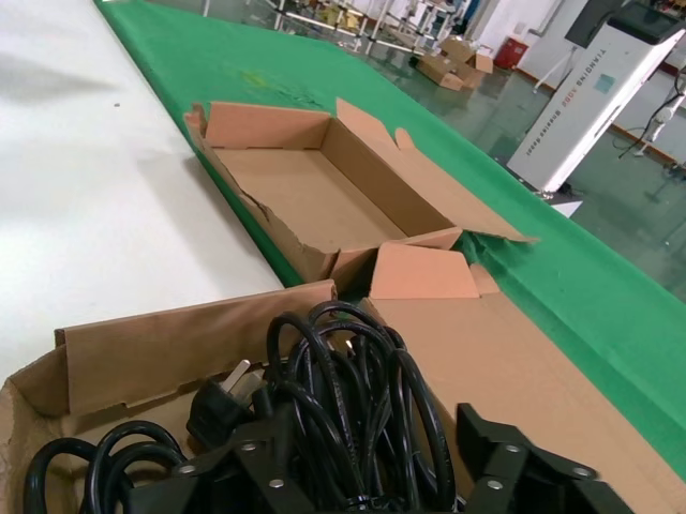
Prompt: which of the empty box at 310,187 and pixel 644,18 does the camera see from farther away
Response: pixel 644,18

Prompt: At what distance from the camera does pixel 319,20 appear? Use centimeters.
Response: 446.5

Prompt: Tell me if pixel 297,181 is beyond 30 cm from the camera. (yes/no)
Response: Yes

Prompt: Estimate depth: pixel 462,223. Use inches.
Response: 18.9

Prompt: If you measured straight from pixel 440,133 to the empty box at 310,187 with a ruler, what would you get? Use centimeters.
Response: 45.6

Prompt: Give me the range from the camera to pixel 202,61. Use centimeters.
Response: 66.7

